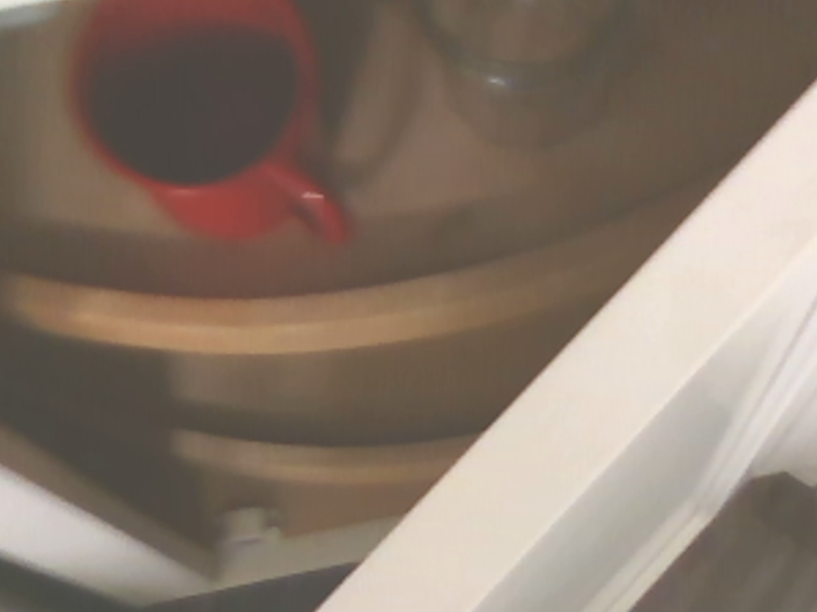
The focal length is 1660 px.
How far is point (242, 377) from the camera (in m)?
0.95
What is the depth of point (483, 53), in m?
0.65
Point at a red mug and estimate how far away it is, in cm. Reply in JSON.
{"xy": [196, 89], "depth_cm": 67.0}
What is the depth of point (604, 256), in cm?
65.5
